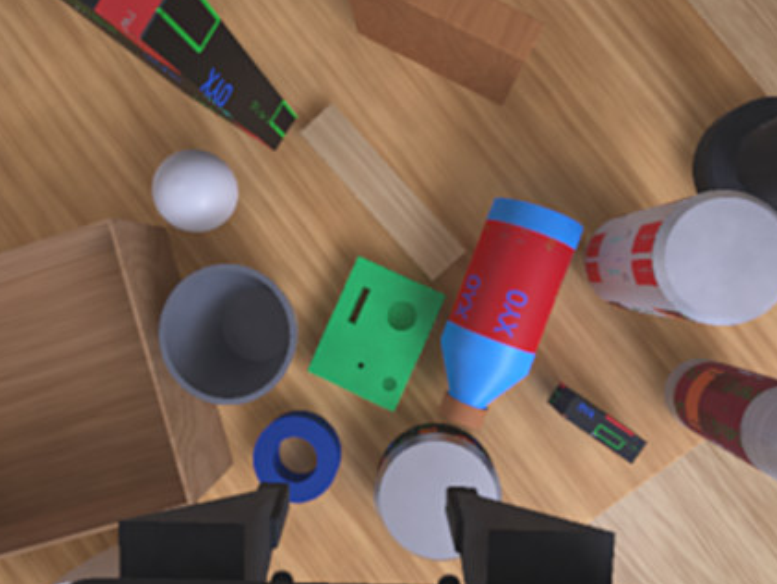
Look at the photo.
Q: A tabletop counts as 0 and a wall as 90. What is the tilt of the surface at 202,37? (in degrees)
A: 90
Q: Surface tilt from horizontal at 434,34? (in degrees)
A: 90
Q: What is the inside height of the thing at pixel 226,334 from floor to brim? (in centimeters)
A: 6.4
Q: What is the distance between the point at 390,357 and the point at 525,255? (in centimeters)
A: 11.8
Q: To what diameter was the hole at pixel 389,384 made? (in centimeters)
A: 1.0
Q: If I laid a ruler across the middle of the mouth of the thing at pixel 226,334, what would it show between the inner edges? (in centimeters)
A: 7.9
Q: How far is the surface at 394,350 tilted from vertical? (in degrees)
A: 90
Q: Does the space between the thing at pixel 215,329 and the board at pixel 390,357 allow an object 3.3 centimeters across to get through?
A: no
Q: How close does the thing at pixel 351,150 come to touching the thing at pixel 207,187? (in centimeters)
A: 5.6
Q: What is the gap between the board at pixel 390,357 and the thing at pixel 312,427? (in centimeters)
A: 2.9
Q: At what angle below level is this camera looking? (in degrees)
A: 86
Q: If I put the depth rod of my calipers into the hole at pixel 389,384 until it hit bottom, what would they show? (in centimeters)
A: 0.5
